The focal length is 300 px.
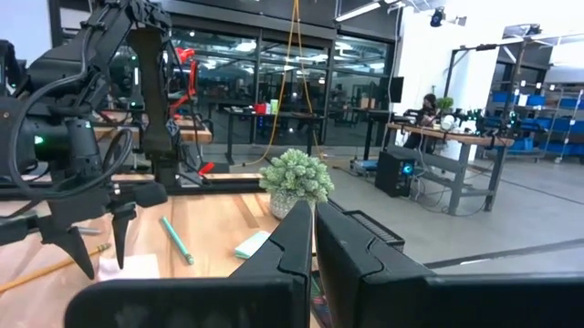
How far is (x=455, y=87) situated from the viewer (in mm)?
4518

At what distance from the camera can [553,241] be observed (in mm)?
2742

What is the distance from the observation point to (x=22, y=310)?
330mm

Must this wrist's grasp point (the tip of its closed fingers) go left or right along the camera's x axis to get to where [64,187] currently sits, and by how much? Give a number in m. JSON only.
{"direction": "left", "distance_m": 0.263}

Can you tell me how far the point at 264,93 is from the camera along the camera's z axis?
16.179 feet

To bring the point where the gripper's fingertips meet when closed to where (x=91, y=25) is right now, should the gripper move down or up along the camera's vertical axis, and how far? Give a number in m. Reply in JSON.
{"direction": "up", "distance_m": 0.210}

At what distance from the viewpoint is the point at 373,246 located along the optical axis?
0.07 meters

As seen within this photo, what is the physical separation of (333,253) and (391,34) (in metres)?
5.86

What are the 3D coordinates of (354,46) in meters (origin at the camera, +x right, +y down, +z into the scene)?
(1.093, -2.002, 5.131)

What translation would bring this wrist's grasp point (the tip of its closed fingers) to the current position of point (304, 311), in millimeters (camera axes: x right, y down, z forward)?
(-9, 1, -71)

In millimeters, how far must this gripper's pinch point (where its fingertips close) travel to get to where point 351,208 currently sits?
3160

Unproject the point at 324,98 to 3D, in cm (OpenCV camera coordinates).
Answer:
(56.6, -109.2, 511.1)

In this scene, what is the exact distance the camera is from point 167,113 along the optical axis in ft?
2.09

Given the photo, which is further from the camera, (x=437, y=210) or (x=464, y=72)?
(x=464, y=72)

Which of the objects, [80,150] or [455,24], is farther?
[455,24]

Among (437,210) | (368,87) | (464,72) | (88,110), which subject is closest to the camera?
(88,110)

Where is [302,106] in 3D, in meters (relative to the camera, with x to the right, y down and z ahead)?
(0.189, -0.961, 5.087)

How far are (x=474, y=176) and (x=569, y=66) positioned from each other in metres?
3.06

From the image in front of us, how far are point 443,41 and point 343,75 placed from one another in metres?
1.66

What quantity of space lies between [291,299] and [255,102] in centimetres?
490.2

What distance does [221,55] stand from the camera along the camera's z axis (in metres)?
4.68

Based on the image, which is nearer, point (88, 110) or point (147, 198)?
point (88, 110)

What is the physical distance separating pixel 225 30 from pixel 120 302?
203.01 inches

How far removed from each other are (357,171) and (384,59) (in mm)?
2211

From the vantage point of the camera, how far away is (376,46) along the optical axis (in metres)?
5.20

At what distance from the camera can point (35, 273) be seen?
1.279ft

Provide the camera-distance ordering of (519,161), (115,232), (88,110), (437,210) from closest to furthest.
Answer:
(88,110)
(115,232)
(437,210)
(519,161)
